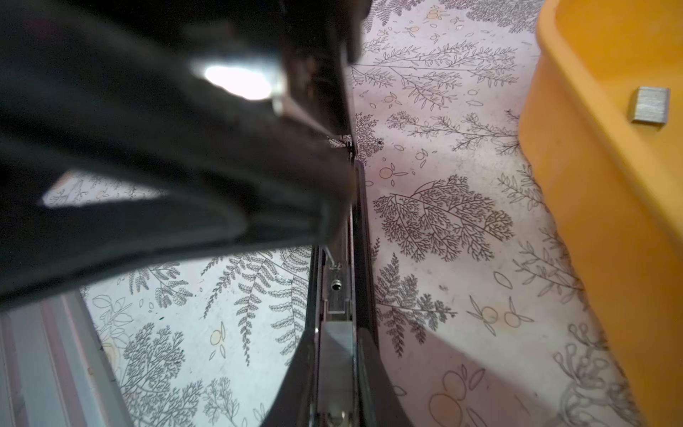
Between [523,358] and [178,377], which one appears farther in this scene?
[178,377]

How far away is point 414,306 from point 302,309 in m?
0.061

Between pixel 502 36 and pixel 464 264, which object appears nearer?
pixel 464 264

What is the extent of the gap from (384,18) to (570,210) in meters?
0.262

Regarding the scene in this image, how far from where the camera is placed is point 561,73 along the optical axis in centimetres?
8.8

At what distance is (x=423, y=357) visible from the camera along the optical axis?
0.111 metres

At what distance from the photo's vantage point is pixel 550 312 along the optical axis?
10.7cm

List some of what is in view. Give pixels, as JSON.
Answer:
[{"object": "opened black stapler", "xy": [338, 295]}]

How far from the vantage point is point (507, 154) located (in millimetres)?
149

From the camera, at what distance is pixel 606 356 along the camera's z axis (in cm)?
9.6

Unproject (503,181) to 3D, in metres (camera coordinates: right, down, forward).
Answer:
(0.098, -0.015, 0.141)

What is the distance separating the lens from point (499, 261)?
0.400 ft

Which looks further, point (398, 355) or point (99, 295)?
point (99, 295)

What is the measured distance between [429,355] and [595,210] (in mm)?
85

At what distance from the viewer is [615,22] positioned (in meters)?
0.122

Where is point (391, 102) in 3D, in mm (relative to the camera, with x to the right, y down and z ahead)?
(45, -82, 199)

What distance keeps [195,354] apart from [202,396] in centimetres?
2.2

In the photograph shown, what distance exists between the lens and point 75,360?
15.9 centimetres
